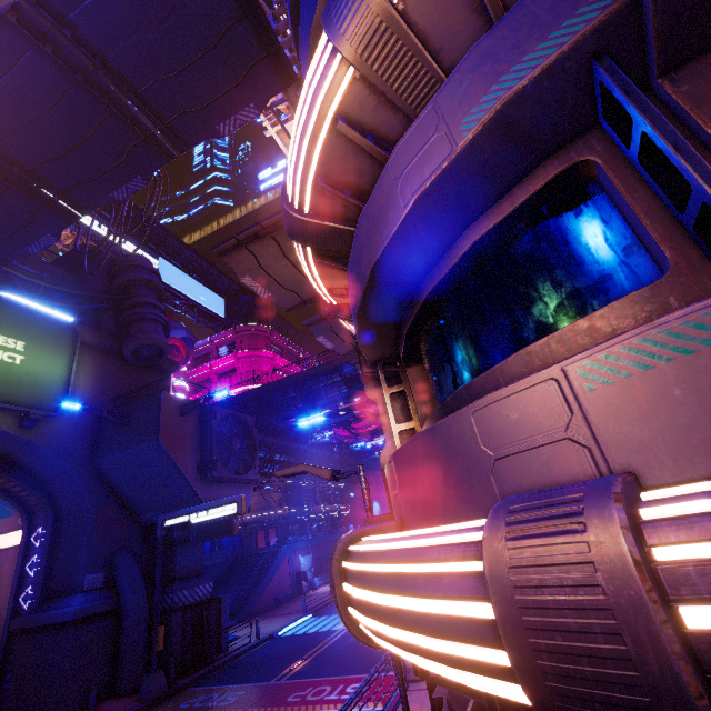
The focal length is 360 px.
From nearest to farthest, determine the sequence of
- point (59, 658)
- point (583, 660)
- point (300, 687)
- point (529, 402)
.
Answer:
point (583, 660), point (529, 402), point (300, 687), point (59, 658)

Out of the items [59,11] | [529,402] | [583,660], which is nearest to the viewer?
[583,660]

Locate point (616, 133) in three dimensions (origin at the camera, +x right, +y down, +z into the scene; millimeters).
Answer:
(1632, -1388, 2227)

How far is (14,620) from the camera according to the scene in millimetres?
17266

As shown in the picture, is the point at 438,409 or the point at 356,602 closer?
the point at 356,602

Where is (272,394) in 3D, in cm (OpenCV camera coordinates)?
(-837, 399, 3594)

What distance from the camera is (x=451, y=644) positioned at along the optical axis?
1.62 meters

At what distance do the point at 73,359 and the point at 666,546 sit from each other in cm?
2505

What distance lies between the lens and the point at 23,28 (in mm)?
7625

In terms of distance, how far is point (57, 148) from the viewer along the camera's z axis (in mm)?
9906

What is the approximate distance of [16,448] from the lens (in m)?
17.7

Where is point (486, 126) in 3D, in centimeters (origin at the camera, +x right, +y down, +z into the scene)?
(88, -155, 240)

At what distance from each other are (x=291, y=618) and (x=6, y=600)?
16.6m

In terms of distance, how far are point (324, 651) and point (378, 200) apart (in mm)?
21140

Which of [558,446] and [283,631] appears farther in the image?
[283,631]

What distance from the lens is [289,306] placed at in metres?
13.3

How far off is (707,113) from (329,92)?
3.08 m

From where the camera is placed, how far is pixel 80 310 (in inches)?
876

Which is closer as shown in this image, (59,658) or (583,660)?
(583,660)

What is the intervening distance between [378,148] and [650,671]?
4210 millimetres

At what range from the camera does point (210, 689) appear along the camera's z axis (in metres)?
15.4

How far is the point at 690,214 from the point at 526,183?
109 cm

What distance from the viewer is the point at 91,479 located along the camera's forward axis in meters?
19.3
